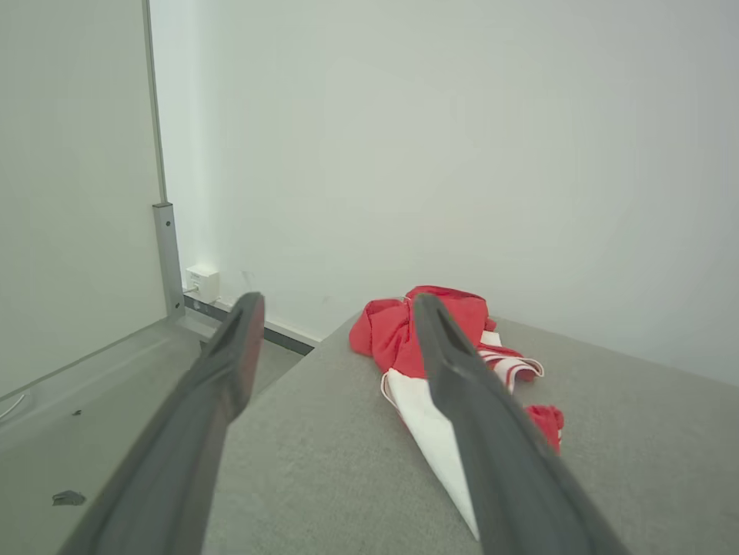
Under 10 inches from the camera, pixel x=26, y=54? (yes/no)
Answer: No
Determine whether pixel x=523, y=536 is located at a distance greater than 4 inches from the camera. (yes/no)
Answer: No
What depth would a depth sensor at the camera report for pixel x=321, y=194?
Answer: 32.0 inches
